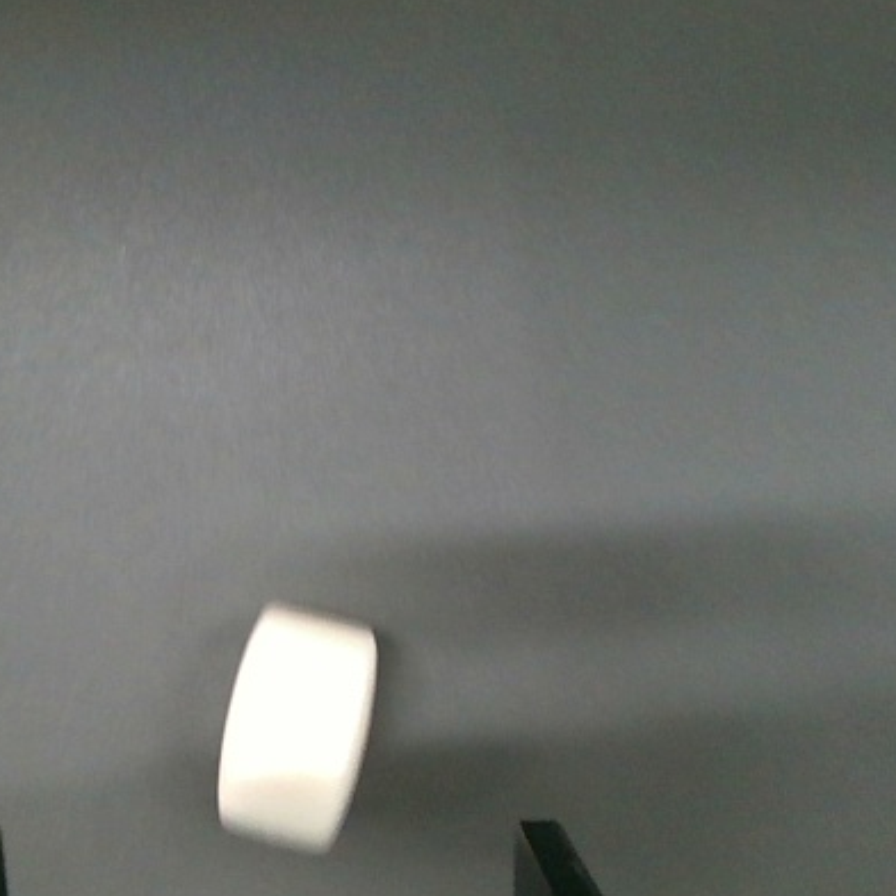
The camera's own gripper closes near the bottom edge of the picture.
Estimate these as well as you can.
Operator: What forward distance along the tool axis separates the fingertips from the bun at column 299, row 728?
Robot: Around 6 centimeters to go.
